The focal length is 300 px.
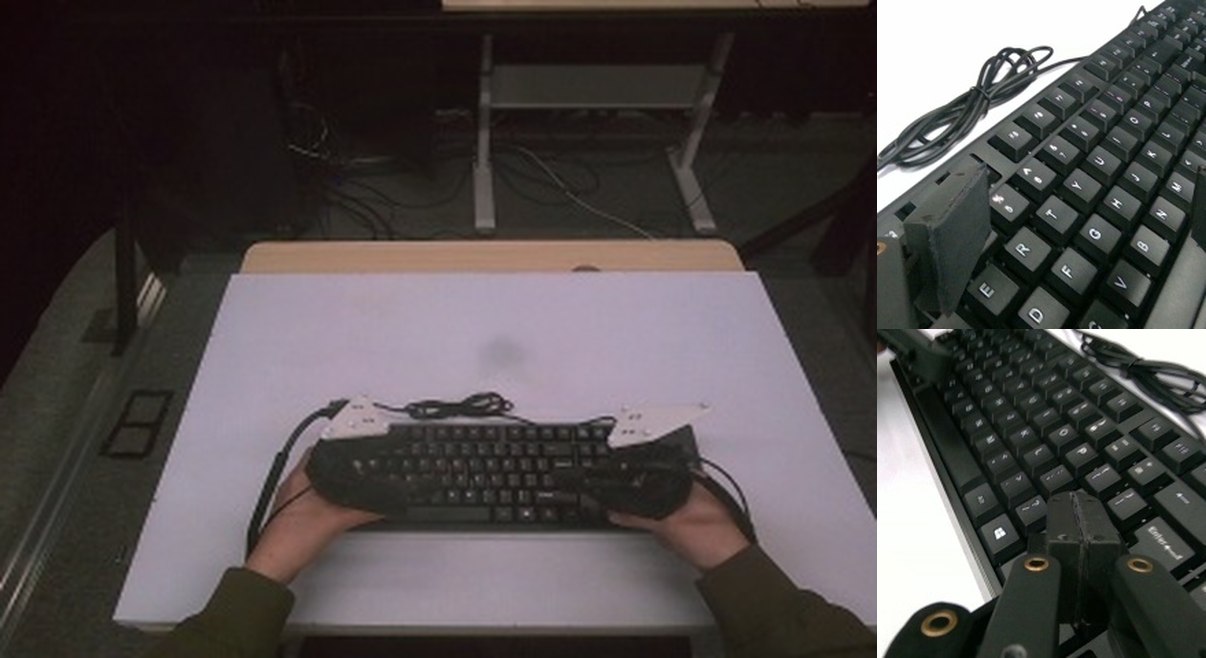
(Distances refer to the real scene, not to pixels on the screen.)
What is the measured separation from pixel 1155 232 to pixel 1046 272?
51 millimetres

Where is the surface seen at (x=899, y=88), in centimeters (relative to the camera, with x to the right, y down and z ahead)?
(-8.6, -4.7, 18.9)

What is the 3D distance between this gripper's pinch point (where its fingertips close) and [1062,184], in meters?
0.024

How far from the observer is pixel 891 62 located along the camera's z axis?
202 millimetres

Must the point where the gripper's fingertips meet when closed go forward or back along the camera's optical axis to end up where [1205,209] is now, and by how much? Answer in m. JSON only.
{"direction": "back", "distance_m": 0.028}

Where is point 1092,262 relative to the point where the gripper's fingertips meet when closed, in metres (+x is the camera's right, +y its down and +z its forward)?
(0.002, 0.032, 0.005)

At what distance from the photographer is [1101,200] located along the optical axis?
13.6 cm

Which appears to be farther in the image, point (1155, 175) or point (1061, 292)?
point (1155, 175)

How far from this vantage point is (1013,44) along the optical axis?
227 mm

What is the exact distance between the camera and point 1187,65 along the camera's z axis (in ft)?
0.666

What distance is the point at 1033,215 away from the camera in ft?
0.412

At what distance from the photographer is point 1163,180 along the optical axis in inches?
5.77

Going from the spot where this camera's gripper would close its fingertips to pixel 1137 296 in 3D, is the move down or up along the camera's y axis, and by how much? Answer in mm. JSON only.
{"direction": "down", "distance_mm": 43}

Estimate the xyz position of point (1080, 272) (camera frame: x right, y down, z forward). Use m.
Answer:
(0.015, 0.041, 0.112)

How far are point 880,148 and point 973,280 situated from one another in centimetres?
9.4

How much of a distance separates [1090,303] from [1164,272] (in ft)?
0.117

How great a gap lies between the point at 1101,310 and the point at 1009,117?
10.1 cm

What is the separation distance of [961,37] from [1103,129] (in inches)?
5.40

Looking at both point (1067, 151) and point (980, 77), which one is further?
point (980, 77)

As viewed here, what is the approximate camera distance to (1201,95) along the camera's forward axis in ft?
0.612

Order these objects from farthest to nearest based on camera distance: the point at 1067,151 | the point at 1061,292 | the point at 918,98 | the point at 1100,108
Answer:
the point at 918,98 → the point at 1100,108 → the point at 1067,151 → the point at 1061,292

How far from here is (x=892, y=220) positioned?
4.59 inches

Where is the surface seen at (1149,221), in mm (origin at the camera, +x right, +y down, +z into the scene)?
(48, 25, 128)

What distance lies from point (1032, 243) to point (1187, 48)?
19.3 centimetres

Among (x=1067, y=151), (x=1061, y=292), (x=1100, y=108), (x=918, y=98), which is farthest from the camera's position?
(x=918, y=98)

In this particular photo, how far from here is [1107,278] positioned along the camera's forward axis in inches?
4.41

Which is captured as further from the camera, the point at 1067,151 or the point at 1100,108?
the point at 1100,108
